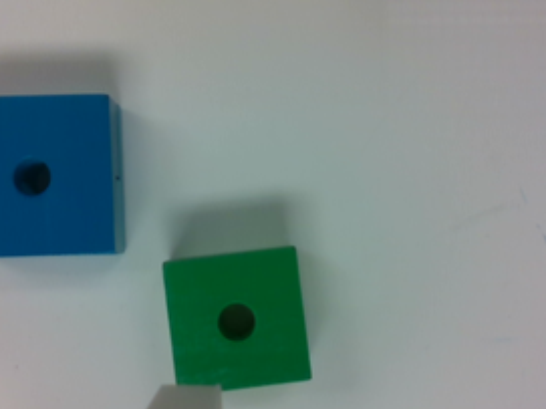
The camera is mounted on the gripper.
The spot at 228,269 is 30 millimeters above the table.
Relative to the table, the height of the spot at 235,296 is 30 millimeters.
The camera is 298 millimeters above the table.
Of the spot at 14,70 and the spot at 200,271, the spot at 200,271 is higher.
